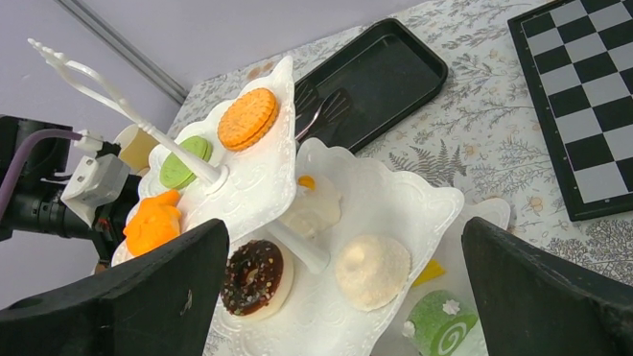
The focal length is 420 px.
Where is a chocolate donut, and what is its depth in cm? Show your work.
Location: (257, 285)
Edge pixels: (250, 316), (266, 241)
Span in pixels = √((266 − 250)² + (316 − 241)²) = 77 px
Real span ≈ 6.3 cm
Distance = focal length × real span / span in pixels = 420 × 6.3 / 77 = 34.4 cm
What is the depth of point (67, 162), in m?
0.459
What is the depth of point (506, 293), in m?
0.109
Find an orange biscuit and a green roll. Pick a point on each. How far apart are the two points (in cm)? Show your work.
Orange biscuit: pixel (248, 118), depth ≈ 27.4 cm
Green roll: pixel (443, 319), depth ≈ 35.4 cm
Offset in the image plane ≈ 21.8 cm
Depth offset = 35.4 − 27.4 = 8.0 cm
Total distance = √(offset in the image plane² + depth offset²) = √(21.8² + 8.0²) = 23.2 cm
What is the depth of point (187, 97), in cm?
104.1
